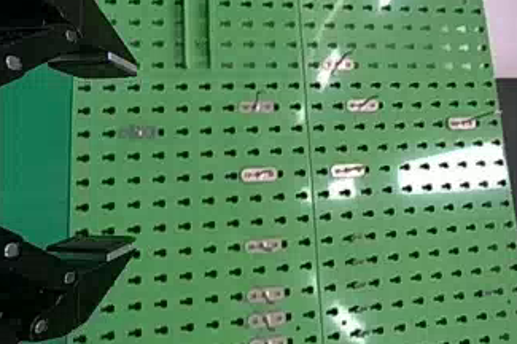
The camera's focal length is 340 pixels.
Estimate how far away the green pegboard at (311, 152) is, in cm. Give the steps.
True size ≈ 108.3 cm
Opposite edges: (73, 152), (501, 152)
Size in pixels = 501 − 73 = 428 px
Depth = focal length × true size ÷ size in pixels = 340 × 108.3 ÷ 428 = 86.0 cm
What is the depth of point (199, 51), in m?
0.853
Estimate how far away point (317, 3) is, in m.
0.914
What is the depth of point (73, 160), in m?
0.773
